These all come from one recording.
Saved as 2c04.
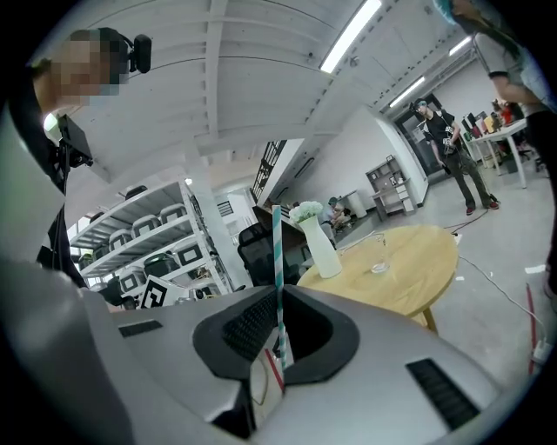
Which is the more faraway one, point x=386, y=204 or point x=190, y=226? point x=386, y=204
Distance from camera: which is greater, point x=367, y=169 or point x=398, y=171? point x=367, y=169
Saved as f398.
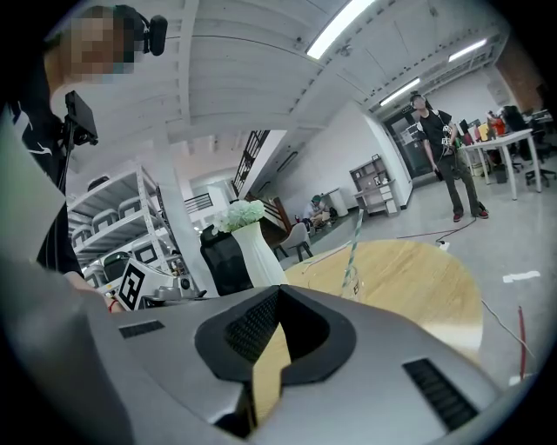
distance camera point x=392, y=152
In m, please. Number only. 2.70
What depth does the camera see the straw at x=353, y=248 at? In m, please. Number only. 0.20
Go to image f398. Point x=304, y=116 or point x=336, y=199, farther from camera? point x=336, y=199
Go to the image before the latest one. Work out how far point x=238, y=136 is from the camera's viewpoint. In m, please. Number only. 2.07
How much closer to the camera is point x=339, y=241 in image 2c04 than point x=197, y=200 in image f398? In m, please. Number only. 3.68
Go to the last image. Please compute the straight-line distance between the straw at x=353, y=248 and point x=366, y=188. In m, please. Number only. 3.61
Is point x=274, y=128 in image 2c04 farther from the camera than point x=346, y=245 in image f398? Yes.
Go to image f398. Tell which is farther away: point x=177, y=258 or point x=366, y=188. point x=366, y=188
